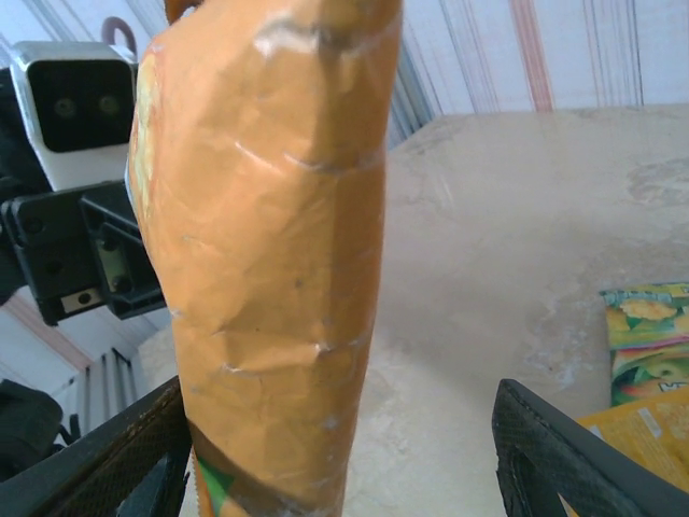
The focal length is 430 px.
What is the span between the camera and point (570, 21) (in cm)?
54.5

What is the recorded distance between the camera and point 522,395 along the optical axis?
8.3 centimetres

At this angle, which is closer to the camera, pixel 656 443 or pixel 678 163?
pixel 656 443

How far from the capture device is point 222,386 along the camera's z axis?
0.242 ft

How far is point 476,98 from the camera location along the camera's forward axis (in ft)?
2.468

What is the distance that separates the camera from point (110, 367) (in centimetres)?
66.6

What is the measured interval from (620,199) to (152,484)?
478 mm

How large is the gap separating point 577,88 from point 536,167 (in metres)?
0.156

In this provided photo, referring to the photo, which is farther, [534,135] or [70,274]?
[534,135]

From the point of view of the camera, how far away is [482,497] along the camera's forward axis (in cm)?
27.1

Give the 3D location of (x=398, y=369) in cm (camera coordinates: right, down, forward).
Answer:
(5.2, 10.4, 38.7)

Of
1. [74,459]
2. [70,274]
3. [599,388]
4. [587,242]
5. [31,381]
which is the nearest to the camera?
[74,459]

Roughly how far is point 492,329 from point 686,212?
20.0 cm

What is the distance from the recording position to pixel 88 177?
0.210 m

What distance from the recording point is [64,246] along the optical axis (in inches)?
7.90

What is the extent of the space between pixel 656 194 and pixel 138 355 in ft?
2.308

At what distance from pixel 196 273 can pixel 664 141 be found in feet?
1.845

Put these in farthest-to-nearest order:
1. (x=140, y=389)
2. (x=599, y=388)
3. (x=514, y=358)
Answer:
(x=140, y=389) > (x=514, y=358) > (x=599, y=388)

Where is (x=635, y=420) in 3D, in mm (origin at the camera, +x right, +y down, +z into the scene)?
(160, 90, 229)

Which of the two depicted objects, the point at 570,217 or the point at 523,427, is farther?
the point at 570,217

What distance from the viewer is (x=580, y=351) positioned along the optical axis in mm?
317

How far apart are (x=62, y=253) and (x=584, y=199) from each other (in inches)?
18.45

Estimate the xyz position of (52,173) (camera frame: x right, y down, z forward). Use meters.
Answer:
(-0.140, -0.039, 0.202)
